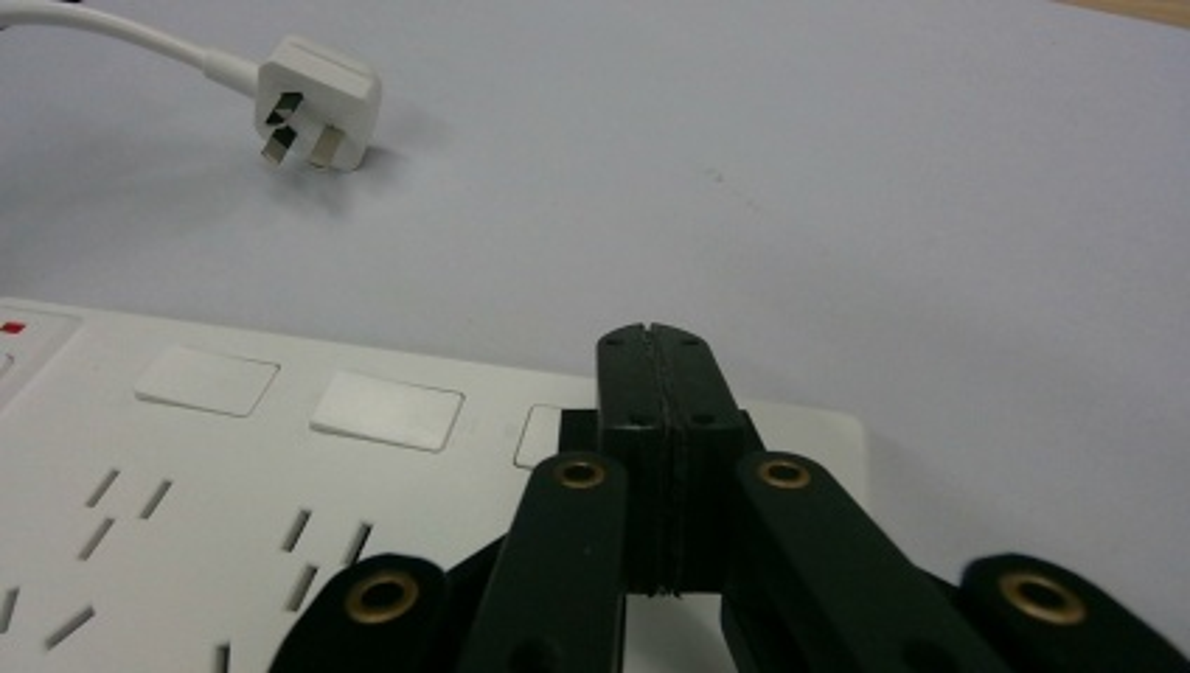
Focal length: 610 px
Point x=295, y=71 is 0.038 metres above the table.
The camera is 0.126 metres above the table.
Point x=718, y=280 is 0.000 metres above the table.
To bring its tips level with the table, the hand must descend 0.034 metres.
